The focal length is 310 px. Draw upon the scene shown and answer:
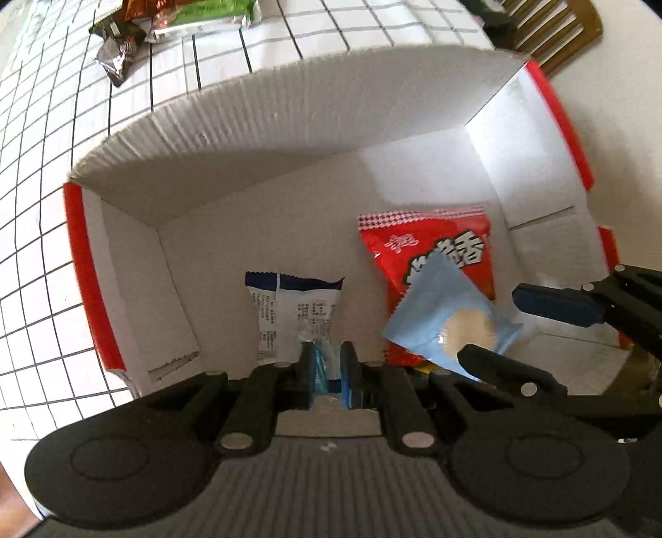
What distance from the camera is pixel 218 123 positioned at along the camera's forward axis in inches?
5.20

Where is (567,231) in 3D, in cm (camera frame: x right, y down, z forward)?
(16.5, -3.1, 16.5)

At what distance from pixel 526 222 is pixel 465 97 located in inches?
4.22

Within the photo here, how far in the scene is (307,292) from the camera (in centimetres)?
19.9

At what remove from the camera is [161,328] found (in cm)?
15.7

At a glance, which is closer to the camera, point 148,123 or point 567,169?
point 148,123

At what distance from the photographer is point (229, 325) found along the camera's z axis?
0.679 feet

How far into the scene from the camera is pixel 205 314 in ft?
0.675

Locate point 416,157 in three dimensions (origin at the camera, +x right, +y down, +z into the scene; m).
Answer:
(0.071, -0.094, 0.227)

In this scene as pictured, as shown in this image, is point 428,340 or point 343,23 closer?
point 428,340

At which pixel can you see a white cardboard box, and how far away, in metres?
[290,137], 0.171 metres

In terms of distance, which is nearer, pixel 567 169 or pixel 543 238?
pixel 567 169

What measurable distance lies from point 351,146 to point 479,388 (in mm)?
186

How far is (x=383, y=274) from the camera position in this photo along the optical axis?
7.86 inches

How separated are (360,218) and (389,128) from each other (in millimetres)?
70

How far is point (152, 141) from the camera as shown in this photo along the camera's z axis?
0.395 ft

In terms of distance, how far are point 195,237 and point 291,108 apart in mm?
116

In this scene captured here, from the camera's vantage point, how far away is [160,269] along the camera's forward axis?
187mm
